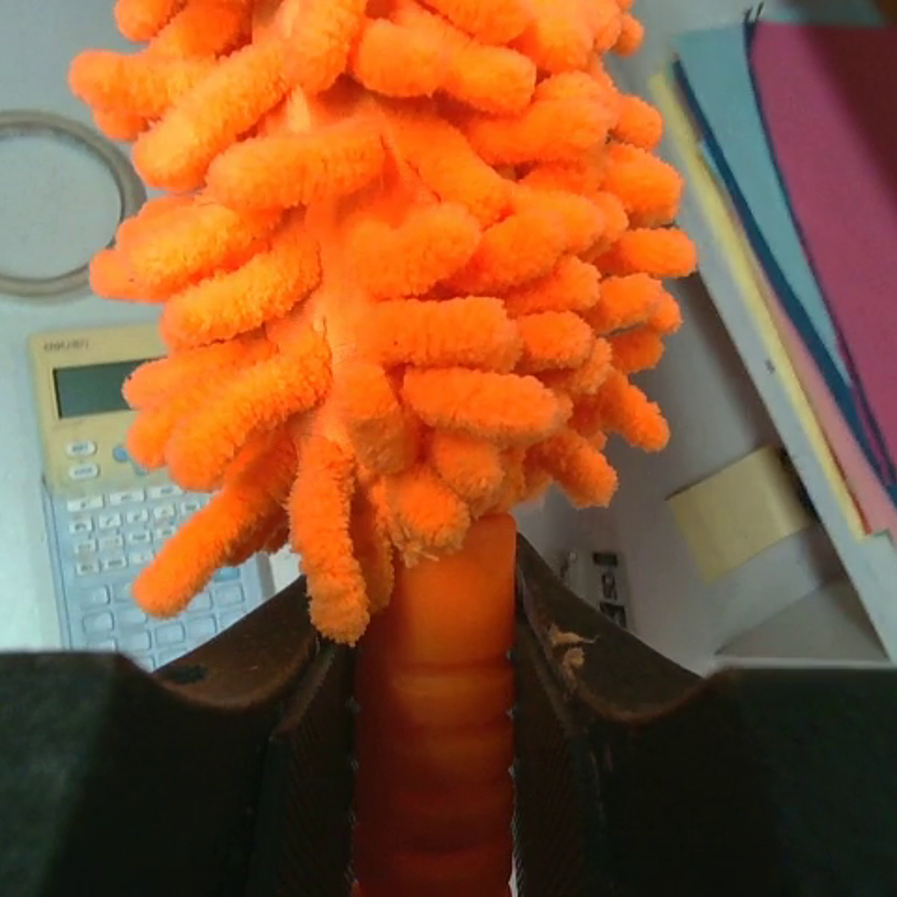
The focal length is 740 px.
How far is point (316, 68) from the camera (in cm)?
8.2
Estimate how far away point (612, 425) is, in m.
0.113
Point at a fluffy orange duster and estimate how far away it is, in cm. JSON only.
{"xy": [404, 256], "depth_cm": 8.3}
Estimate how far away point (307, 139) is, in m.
0.083
